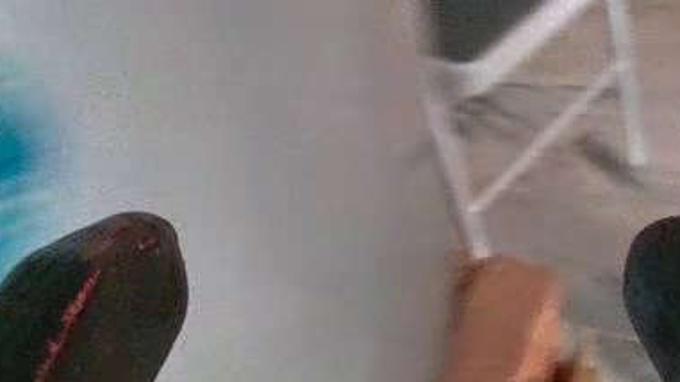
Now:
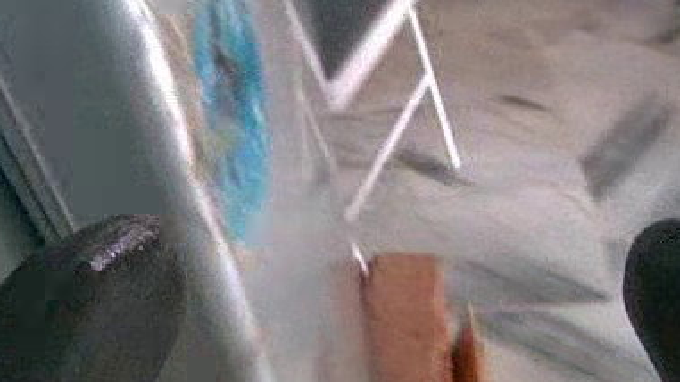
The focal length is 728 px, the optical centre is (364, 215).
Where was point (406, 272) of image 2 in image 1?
[513, 282]
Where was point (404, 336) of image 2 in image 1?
[485, 351]
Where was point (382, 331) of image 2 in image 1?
[465, 339]
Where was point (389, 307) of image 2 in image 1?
[481, 316]
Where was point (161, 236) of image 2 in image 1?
on the gripper
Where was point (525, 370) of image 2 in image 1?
out of view
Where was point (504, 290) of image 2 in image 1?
hidden
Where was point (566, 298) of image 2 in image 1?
out of view
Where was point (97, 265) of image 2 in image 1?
on the gripper
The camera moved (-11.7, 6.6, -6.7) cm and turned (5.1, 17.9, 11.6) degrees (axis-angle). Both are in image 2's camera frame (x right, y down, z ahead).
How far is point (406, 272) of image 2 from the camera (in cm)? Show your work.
Same point in image 1: (513, 282)
Lens distortion: small
With the camera's turn undone = (513, 282) rotated by (-5.1, -17.9, -11.6) degrees = (302, 338)
Shift in x = 302 - 406 = -104 px
Pixels from centre = 302 - 364 = -62 px
Depth = (focal length * move right - pixels from centre * move ahead) / shift = (728 * (-11.7) - (-62) * (-6.7)) / (-104) = (-8517.6 - 415.4) / (-104) = -8933 / (-104) = 85.9 cm
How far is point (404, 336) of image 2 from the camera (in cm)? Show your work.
Same point in image 1: (485, 351)
Lens distortion: small
With the camera's turn undone = (485, 351) rotated by (-5.1, -17.9, -11.6) degrees = (289, 414)
Shift in x = 289 - 404 = -115 px
Pixels from centre = 289 - 364 = -75 px
Depth = (focal length * move right - pixels from centre * move ahead) / shift = (728 * (-11.7) - (-75) * (-6.7)) / (-115) = (-8517.6 - 502.5) / (-115) = -9020.1 / (-115) = 78.4 cm
